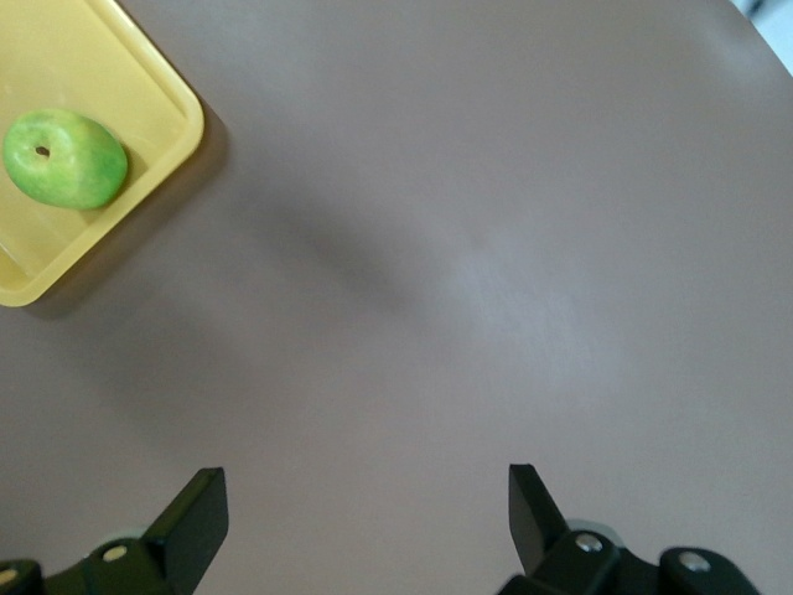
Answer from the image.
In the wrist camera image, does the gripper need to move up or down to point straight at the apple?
up
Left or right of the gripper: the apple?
left
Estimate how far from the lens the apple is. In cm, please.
36.3 centimeters
